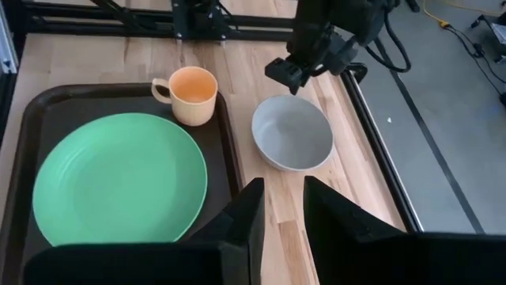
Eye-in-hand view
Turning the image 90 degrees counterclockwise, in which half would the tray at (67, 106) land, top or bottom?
bottom

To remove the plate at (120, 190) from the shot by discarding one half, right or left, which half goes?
left

